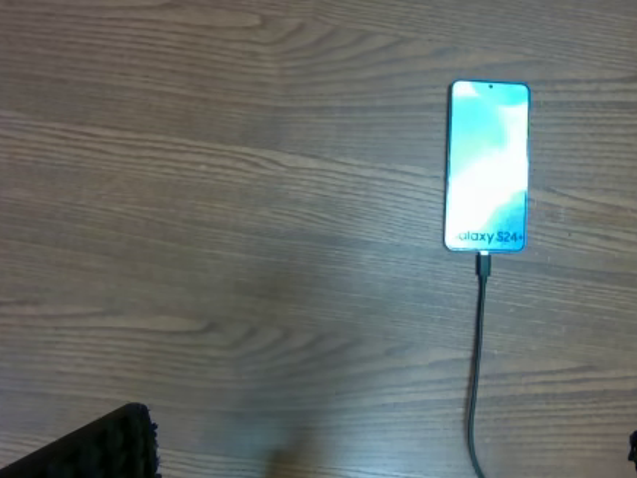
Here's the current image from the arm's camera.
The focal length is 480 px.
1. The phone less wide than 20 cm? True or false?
True
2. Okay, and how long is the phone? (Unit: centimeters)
15.7
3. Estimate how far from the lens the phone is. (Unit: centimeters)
43.7
